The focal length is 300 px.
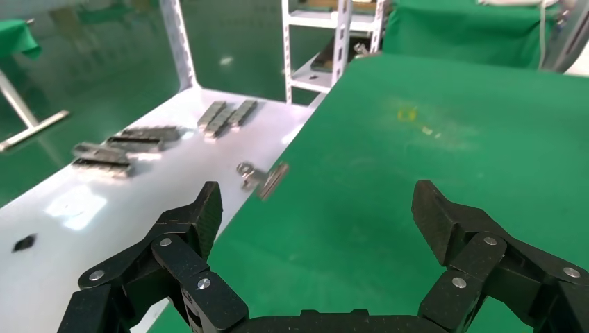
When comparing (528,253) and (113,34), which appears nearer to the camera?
(528,253)

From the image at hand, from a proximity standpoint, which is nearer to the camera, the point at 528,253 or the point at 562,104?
the point at 528,253

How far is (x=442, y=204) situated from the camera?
0.425ft

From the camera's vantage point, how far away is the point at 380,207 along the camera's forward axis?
37.9cm

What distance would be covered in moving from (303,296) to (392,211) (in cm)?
15.5

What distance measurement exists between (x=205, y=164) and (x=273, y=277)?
386 mm

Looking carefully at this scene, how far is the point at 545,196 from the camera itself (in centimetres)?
38.8

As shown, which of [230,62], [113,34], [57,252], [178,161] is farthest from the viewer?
[113,34]

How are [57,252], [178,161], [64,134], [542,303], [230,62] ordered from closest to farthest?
[542,303], [57,252], [178,161], [64,134], [230,62]

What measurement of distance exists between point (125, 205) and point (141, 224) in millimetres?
65

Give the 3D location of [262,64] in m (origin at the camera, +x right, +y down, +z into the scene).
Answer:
(-0.311, -1.016, 2.902)

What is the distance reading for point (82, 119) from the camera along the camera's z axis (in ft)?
7.401

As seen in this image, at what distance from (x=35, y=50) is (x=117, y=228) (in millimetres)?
2106

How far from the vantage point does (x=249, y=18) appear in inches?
159.25

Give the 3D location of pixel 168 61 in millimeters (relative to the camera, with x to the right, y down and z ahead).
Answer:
(-1309, -1126, 3101)

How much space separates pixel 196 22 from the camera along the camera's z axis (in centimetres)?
396.2

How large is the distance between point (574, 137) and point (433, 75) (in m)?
0.283

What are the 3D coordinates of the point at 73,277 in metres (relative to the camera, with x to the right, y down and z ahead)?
(-0.327, 0.158, 0.441)

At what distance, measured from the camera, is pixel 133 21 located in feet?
12.884

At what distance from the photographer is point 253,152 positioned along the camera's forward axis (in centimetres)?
66.5

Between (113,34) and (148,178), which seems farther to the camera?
(113,34)

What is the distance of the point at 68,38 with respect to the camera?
11.754ft

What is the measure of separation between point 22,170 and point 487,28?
2.559m
